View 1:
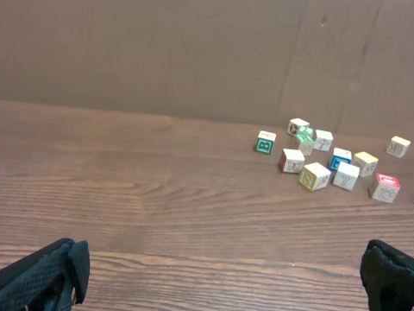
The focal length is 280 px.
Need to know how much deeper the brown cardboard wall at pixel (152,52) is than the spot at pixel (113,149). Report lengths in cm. Approximately 10.2 centimeters.
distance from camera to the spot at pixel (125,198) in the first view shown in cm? Approximately 37.2 centimeters.
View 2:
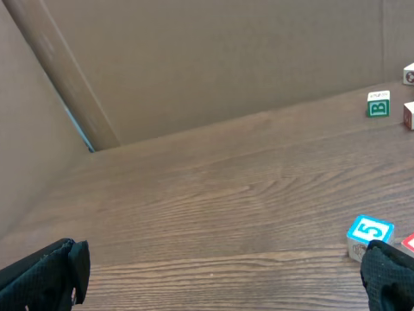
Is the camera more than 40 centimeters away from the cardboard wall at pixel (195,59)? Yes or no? Yes.
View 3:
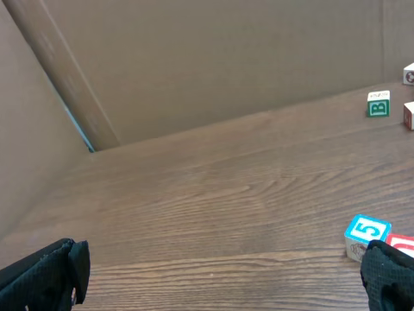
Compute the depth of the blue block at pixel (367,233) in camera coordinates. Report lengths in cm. Approximately 23.8 centimeters.
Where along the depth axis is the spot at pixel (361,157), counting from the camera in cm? Approximately 37.1 centimeters.
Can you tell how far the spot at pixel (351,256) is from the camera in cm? Approximately 25.5 centimeters.
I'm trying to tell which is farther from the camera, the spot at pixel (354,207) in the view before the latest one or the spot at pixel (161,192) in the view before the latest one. The spot at pixel (161,192) in the view before the latest one.
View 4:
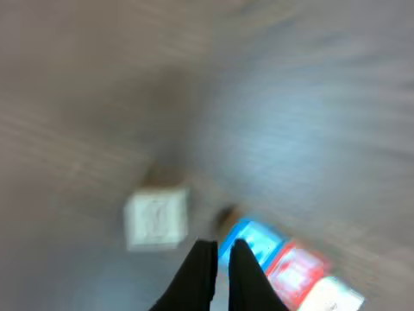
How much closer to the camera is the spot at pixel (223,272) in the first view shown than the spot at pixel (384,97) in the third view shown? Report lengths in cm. 13.6 centimeters.
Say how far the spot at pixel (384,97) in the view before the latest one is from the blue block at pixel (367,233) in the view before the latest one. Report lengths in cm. Approximately 27.7 centimeters.
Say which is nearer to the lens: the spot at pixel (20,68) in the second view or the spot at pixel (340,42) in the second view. The spot at pixel (340,42) in the second view.
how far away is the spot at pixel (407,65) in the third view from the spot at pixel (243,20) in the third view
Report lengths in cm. Approximately 32.2 centimeters.
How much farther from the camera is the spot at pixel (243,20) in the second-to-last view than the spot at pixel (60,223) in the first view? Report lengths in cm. 21.9 centimeters.
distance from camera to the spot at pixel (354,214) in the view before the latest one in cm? Approximately 29.8 centimeters.
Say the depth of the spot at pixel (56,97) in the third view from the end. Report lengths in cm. Approximately 75.9 centimeters.
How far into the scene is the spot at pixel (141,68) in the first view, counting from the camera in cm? Approximately 59.5 centimeters.
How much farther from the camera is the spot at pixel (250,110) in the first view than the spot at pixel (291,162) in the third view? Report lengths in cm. 20.5 centimeters.
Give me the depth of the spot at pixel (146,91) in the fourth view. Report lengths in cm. Approximately 18.5 centimeters.
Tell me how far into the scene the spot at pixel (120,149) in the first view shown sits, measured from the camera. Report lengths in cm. Approximately 47.7 centimeters.
